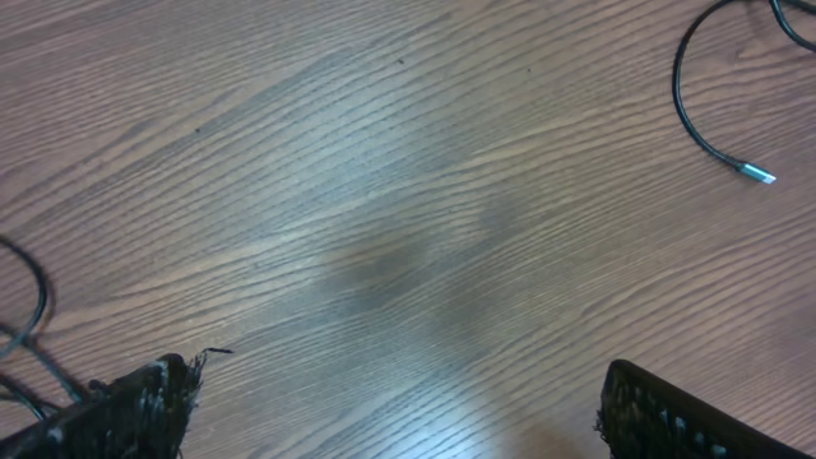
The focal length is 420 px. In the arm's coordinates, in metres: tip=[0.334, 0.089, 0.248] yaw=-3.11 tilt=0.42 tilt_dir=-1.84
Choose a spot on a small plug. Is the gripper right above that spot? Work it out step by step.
Small plug: at (746, 167)
Spot straight below the gripper: (366, 259)
Offset right in the picture: about 0.343 m
Offset up in the picture: about 0.081 m
Picture right, in the arm's axes = (cos(yaw), sin(yaw)) = (cos(-3.11), sin(-3.11)) = (-1.000, -0.032)
Picture up, in the arm's axes = (-sin(yaw), cos(yaw)) = (0.032, -1.000)
Move = offset right * picture right + offset up * picture up = 0.343 * (-1.000, -0.032) + 0.081 * (0.032, -1.000) = (-0.340, -0.092) m
Goal = tip + move = (0.334, 0.089) + (-0.340, -0.092) = (-0.006, -0.003) m
Distance to move = sqrt((-0.340)^2 + (-0.092)^2) = 0.352 m
Lined up (within 0.02 m)? 0.352 >= 0.02, so no
